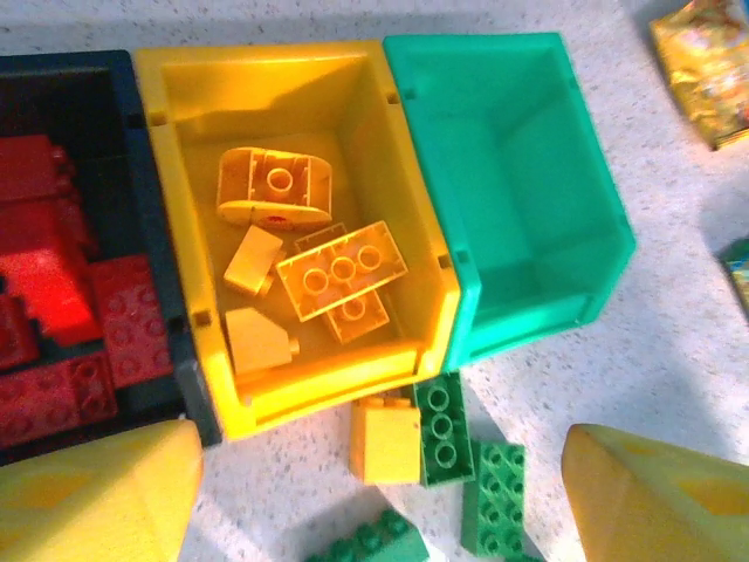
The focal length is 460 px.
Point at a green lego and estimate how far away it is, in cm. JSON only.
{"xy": [493, 498], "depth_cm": 26.9}
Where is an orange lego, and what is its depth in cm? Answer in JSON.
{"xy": [363, 260], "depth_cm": 24.7}
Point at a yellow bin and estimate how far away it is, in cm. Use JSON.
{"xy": [321, 100], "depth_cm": 25.8}
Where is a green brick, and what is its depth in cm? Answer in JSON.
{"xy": [438, 397], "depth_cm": 27.4}
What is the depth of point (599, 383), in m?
0.331
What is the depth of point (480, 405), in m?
0.300
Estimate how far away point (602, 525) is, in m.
0.078
